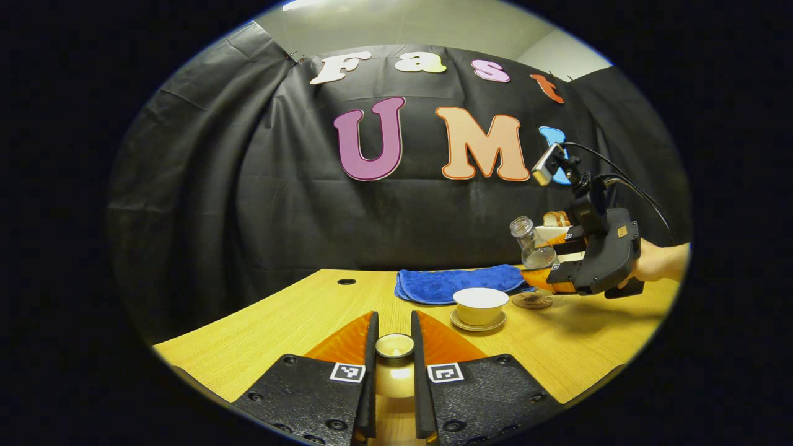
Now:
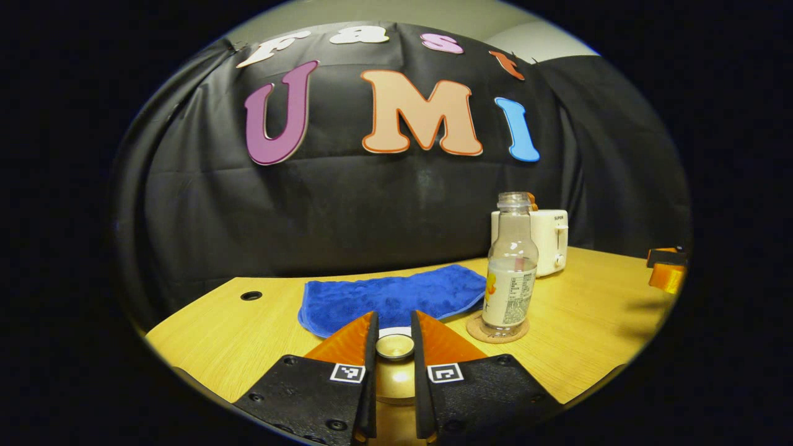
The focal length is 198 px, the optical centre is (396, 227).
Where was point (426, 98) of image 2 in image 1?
[486, 132]
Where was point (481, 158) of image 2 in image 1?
[528, 183]
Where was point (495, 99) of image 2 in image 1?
[540, 128]
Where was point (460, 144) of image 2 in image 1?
[512, 172]
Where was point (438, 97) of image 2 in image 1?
[495, 131]
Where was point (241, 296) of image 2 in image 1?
[338, 281]
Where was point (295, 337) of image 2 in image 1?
[398, 304]
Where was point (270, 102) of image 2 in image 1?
[362, 127]
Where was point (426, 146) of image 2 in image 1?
[487, 174]
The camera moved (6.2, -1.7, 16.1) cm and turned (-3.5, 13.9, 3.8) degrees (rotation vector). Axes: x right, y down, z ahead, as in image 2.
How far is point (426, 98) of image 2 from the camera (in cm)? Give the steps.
Match in image 1: (486, 132)
Lens distortion: too large to triangulate
Depth by eye ≈ 45.4 cm
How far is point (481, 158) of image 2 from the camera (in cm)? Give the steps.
Match in image 1: (528, 183)
Lens distortion: too large to triangulate
Depth by eye ≈ 51.6 cm
